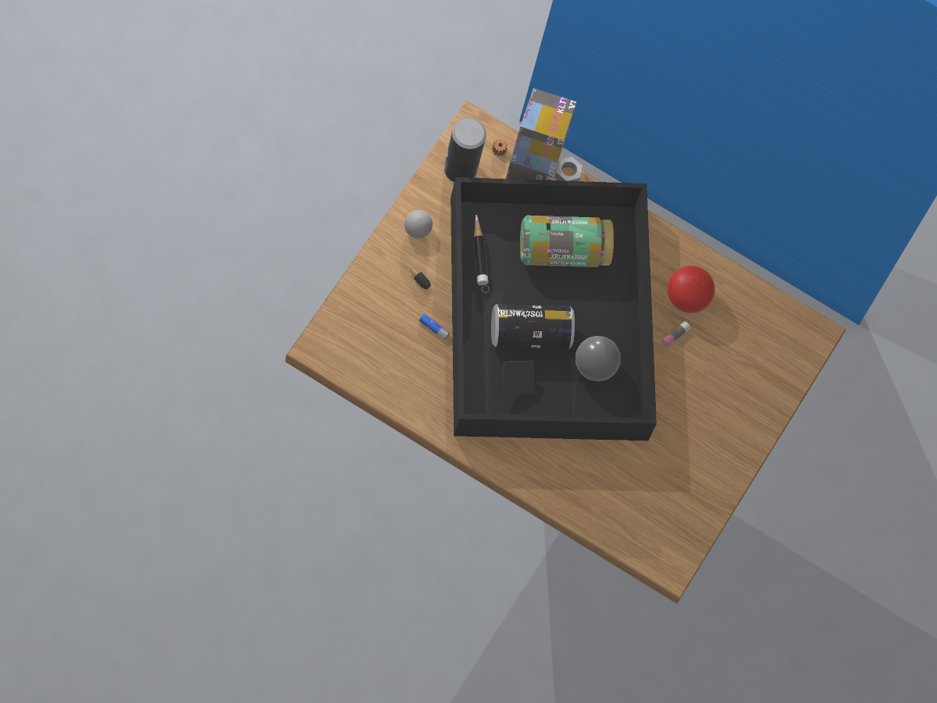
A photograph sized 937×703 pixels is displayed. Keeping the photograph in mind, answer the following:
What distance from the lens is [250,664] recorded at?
502.2cm

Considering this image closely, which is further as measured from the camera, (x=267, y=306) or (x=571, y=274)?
(x=267, y=306)

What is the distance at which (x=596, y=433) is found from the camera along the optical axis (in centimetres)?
451.9

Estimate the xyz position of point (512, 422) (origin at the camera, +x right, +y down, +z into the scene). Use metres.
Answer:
(0.066, 0.108, 4.470)

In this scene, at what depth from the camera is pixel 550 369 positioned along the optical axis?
15.008 feet

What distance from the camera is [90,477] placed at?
5115 millimetres

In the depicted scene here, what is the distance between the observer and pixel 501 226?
15.276ft

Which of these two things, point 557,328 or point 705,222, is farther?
point 705,222

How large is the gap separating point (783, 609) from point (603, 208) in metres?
0.89

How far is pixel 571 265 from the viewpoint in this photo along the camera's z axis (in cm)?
461.0

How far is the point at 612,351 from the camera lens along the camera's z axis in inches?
178.24

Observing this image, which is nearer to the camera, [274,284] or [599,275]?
[599,275]

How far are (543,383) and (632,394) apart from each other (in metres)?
0.14

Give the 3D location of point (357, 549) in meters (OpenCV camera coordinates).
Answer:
(-0.192, 0.341, 5.119)

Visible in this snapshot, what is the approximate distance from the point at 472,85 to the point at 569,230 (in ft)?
3.15

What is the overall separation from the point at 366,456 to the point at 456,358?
0.71m

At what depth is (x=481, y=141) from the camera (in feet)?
14.97
